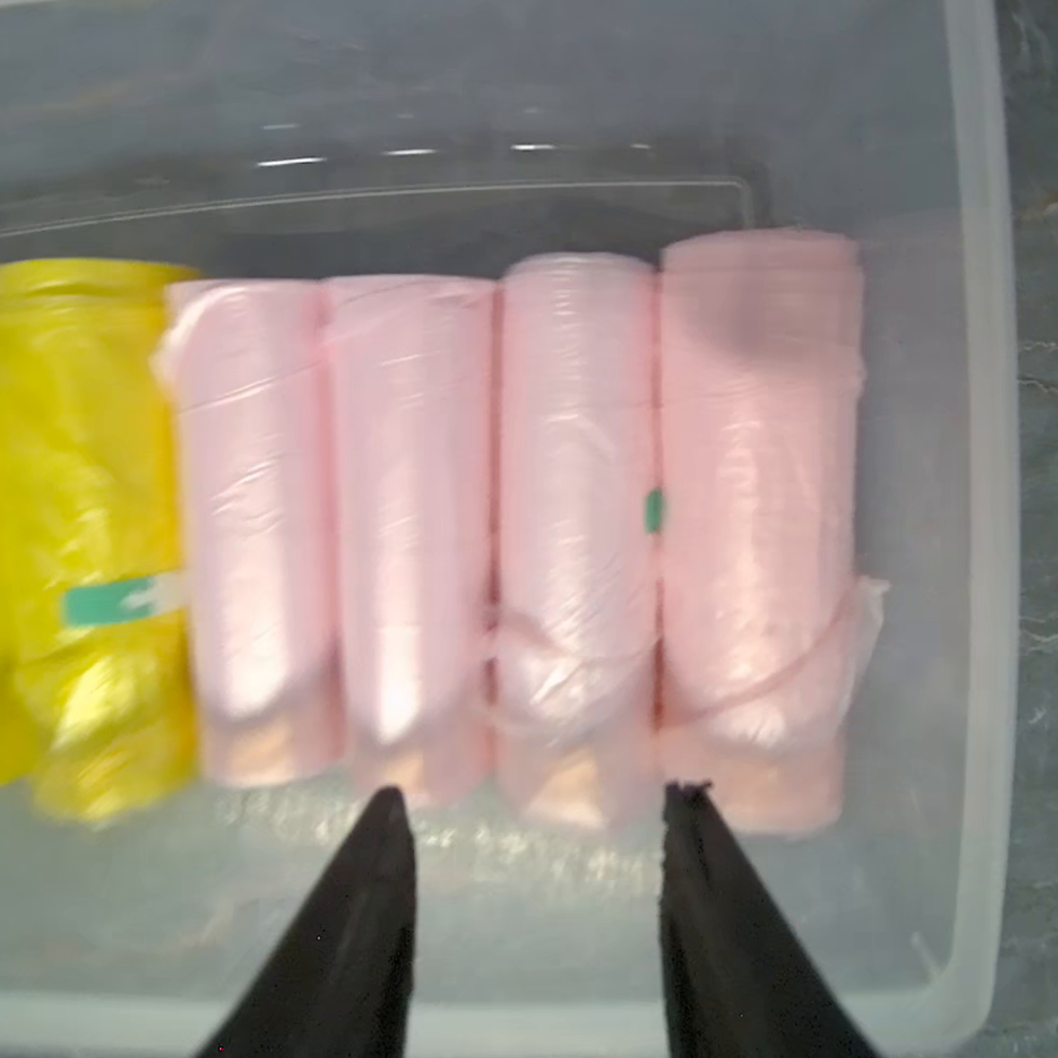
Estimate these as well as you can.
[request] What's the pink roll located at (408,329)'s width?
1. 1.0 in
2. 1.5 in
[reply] 2
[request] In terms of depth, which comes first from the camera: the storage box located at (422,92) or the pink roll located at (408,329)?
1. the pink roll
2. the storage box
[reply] 1
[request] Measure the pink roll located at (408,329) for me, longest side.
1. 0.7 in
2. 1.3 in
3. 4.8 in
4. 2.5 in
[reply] 3
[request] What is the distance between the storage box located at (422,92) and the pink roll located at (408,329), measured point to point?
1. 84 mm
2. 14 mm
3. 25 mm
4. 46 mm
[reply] 1
